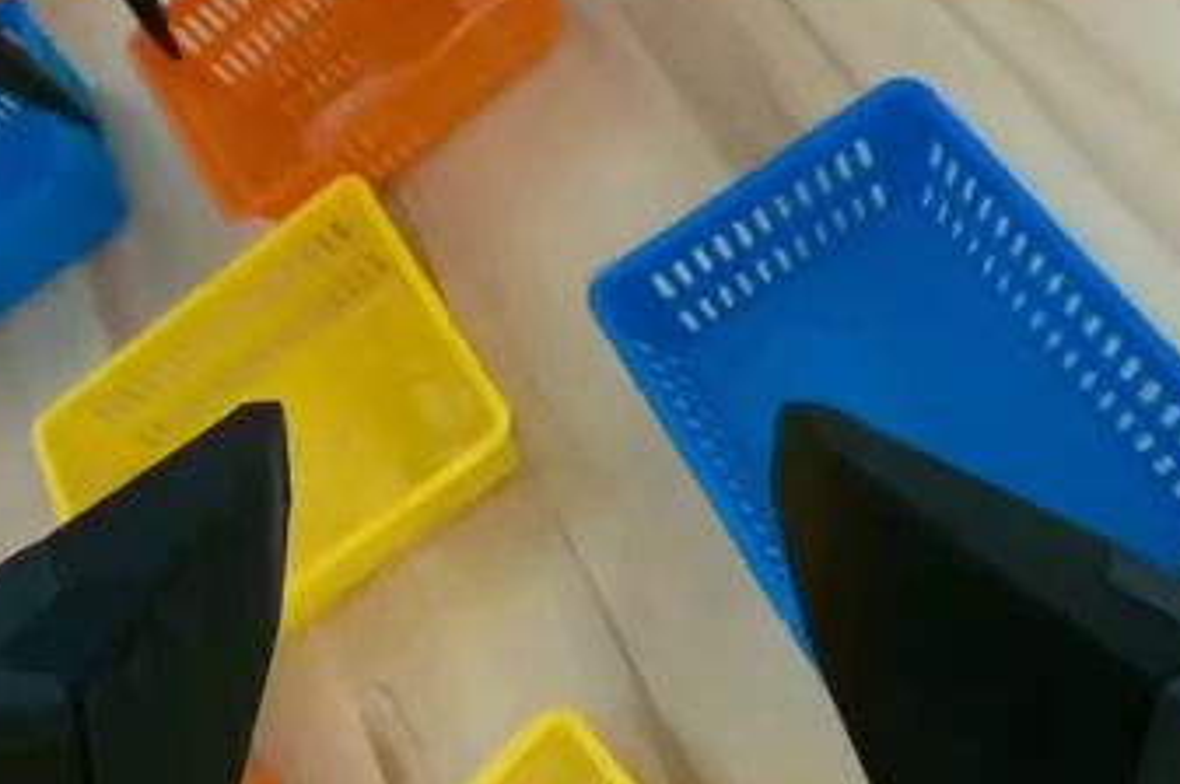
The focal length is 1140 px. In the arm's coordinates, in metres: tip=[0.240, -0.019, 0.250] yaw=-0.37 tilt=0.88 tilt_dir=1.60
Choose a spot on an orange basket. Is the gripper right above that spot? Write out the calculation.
Orange basket: pixel (365, 15)
Going straight down, the gripper lands at: (865, 661)
Error right in the picture: about -0.165 m
Error up in the picture: about 0.266 m
Picture right, in the arm's axes = (cos(yaw), sin(yaw)) = (cos(-0.37), sin(-0.37)) = (0.932, -0.362)
Picture up, in the arm's axes = (-sin(yaw), cos(yaw)) = (0.362, 0.932)
Move = error right * picture right + error up * picture up = -0.165 * (0.932, -0.362) + 0.266 * (0.362, 0.932) = (-0.057, 0.308) m
Target = tip + move = (0.240, -0.019) + (-0.057, 0.308) = (0.183, 0.289) m
Distance to move = sqrt((-0.057)^2 + 0.308^2) = 0.313 m
Lined up (within 0.02 m)? 0.313 >= 0.02, so no
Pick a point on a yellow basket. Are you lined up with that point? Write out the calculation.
Yellow basket: pixel (313, 327)
Going straight down, the gripper lands at: (865, 661)
Error right in the picture: about -0.179 m
Error up in the picture: about 0.124 m
Picture right, in the arm's axes = (cos(yaw), sin(yaw)) = (cos(-0.37), sin(-0.37)) = (0.932, -0.362)
Picture up, in the arm's axes = (-sin(yaw), cos(yaw)) = (0.362, 0.932)
Move = error right * picture right + error up * picture up = -0.179 * (0.932, -0.362) + 0.124 * (0.362, 0.932) = (-0.122, 0.180) m
Target = tip + move = (0.240, -0.019) + (-0.122, 0.180) = (0.118, 0.161) m
Distance to move = sqrt((-0.122)^2 + 0.180^2) = 0.217 m
Lined up (within 0.02 m)? 0.217 >= 0.02, so no
